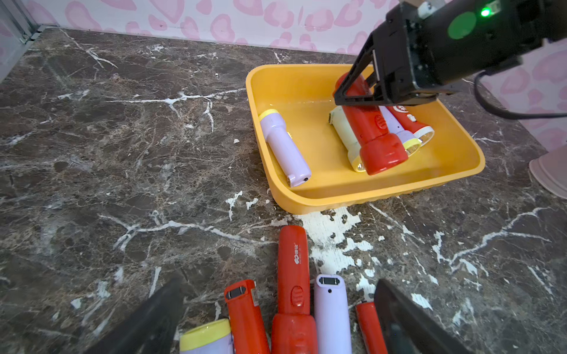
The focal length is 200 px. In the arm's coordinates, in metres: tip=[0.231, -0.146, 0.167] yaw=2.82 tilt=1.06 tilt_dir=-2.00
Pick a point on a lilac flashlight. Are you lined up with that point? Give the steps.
Lilac flashlight: pixel (292, 162)
Spot straight below the gripper: (254, 302)
Gap right in the picture: about 0.045 m
Gap up in the picture: about 0.166 m
Picture right, in the arm's axes = (cos(yaw), sin(yaw)) = (cos(2.82), sin(2.82)) = (-0.949, 0.316)
Picture up, in the arm's axes = (-sin(yaw), cos(yaw)) = (-0.316, -0.949)
Move = gap right * picture right + gap up * picture up = 0.045 * (-0.949, 0.316) + 0.166 * (-0.316, -0.949) = (-0.095, -0.143) m
Target = tip + move = (0.231, -0.146) + (-0.095, -0.143) = (0.136, -0.289) m
Distance to move = sqrt((-0.095)^2 + (-0.143)^2) = 0.172 m
Lined up (within 0.02 m)? 0.172 >= 0.02, so no
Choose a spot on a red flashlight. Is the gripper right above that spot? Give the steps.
Red flashlight: pixel (382, 151)
Spot straight below the gripper: (254, 302)
Gap right in the picture: about 0.124 m
Gap up in the picture: about 0.130 m
Picture right, in the arm's axes = (cos(yaw), sin(yaw)) = (cos(2.82), sin(2.82)) = (-0.949, 0.316)
Picture up, in the arm's axes = (-sin(yaw), cos(yaw)) = (-0.316, -0.949)
Move = gap right * picture right + gap up * picture up = 0.124 * (-0.949, 0.316) + 0.130 * (-0.316, -0.949) = (-0.159, -0.084) m
Target = tip + move = (0.231, -0.146) + (-0.159, -0.084) = (0.072, -0.230) m
Distance to move = sqrt((-0.159)^2 + (-0.084)^2) = 0.180 m
Lined up (within 0.02 m)? 0.180 >= 0.02, so no
